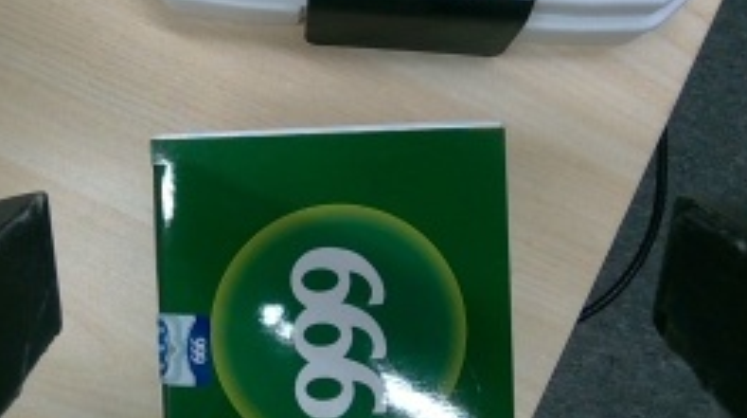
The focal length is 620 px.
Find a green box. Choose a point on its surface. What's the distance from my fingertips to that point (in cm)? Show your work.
Where the fingertips would meet: pixel (346, 206), depth ~ 11.2 cm
Green box: pixel (333, 271), depth ~ 13.0 cm
Forward = object depth - fingertip depth = 13.0 - 11.2 = 1.8 cm
Right of the fingertips ~ -0.1 cm
Down from the fingertips ~ 1.5 cm
Total distance = sqrt(forward**2 + right**2 + down**2) = sqrt(1.8**2 + (-0.1)**2 + 1.5**2) = 2.3 cm
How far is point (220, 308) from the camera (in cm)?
13.0
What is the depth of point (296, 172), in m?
0.129
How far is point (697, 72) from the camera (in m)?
0.840
